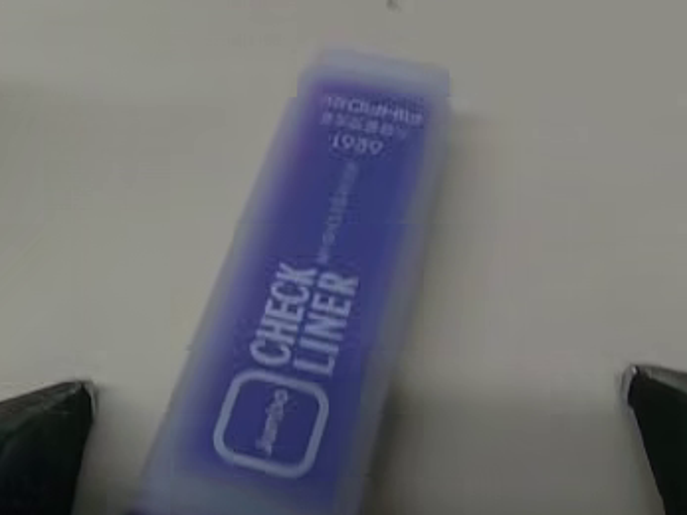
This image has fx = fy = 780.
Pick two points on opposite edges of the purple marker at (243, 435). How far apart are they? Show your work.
Physical size ≈ 2.4 cm
Endpoints: (170, 407), (364, 482)
Size in the image = √((364 − 170)² + (482 − 407)²) = 208 px
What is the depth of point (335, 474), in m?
0.088
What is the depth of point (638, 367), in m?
0.106
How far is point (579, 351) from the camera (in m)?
0.110
